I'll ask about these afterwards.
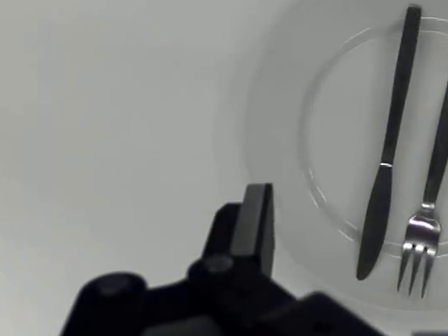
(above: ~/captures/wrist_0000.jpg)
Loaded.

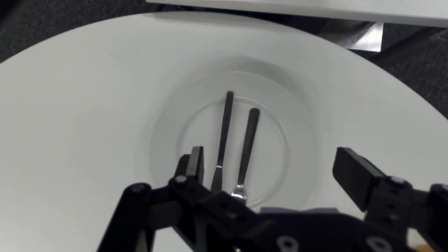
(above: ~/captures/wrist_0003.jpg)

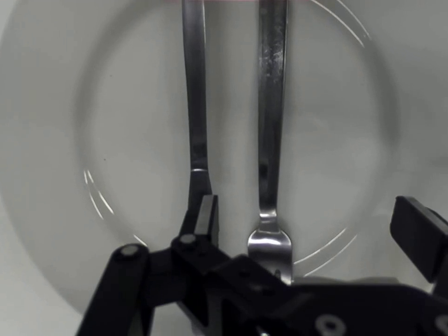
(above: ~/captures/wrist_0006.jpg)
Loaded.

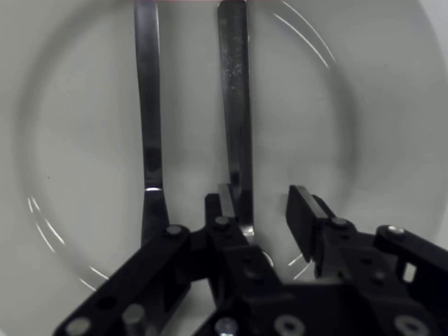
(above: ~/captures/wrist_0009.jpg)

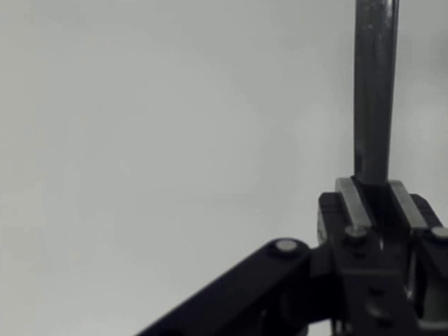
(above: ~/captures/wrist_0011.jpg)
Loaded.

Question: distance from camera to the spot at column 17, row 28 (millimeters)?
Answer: 297

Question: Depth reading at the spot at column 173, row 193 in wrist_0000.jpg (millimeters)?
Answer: 495

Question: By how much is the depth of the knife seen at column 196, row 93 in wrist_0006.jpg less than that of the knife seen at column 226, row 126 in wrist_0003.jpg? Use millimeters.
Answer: 198

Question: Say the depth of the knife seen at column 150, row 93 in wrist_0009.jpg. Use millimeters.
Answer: 157

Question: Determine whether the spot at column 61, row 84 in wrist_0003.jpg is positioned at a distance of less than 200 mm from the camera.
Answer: No

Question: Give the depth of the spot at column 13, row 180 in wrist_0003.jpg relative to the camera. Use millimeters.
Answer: 407

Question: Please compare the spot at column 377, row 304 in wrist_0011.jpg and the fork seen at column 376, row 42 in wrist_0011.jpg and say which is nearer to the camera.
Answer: spot at column 377, row 304 in wrist_0011.jpg

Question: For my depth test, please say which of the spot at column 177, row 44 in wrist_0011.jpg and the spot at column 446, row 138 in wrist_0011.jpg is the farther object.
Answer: spot at column 177, row 44 in wrist_0011.jpg

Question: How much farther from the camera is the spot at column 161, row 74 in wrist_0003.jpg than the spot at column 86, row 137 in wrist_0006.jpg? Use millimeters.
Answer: 207

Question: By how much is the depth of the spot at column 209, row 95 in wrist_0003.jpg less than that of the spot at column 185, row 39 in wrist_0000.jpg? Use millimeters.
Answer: 97

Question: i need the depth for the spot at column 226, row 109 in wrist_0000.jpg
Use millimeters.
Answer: 471

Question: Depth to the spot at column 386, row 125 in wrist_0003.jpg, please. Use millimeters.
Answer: 370

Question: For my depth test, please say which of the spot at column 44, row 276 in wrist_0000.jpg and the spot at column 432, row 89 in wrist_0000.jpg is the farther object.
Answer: spot at column 44, row 276 in wrist_0000.jpg

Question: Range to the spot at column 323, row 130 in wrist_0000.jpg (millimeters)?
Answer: 440

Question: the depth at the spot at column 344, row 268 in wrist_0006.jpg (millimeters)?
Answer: 174

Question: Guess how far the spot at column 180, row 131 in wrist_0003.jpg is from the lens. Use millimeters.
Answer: 380

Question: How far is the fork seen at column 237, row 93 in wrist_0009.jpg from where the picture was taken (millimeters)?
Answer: 160

